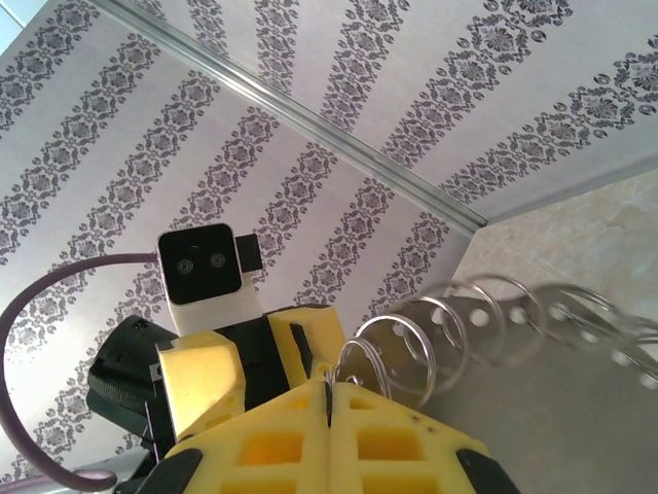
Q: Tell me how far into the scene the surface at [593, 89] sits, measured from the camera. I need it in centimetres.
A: About 41 centimetres.
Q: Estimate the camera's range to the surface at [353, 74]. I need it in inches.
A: About 24 inches.
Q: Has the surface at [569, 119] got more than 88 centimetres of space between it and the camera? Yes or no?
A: No.
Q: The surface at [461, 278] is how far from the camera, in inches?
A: About 28 inches.
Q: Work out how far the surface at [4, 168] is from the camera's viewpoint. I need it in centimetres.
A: About 73 centimetres.
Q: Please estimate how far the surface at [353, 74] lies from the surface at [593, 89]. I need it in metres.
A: About 0.33 metres.
